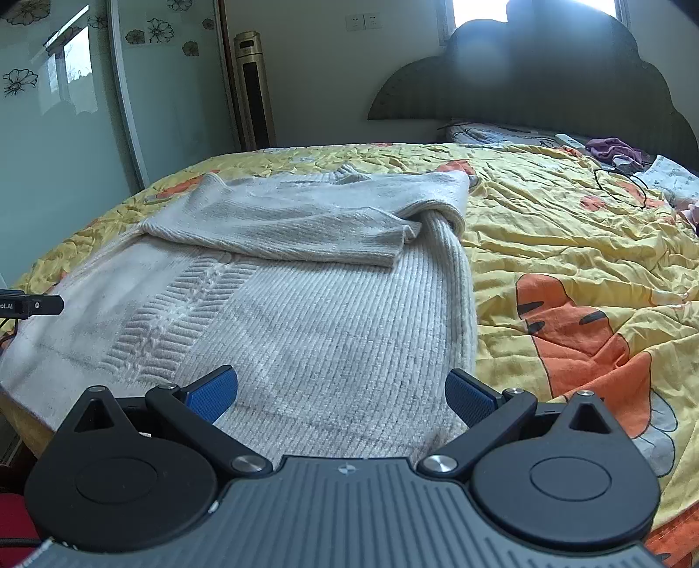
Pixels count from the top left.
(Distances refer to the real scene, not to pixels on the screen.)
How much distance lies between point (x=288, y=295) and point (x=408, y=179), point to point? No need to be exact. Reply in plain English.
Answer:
I'd say 28 cm.
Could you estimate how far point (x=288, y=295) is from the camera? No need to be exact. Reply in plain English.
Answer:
I'd say 26 cm.
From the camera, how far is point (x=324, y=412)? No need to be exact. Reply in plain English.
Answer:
That's 17 cm.
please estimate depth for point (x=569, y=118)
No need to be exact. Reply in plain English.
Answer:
Point (x=569, y=118) sits about 119 cm away.
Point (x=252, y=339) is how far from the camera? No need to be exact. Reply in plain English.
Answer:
22 cm.
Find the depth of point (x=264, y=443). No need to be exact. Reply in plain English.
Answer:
About 16 cm.
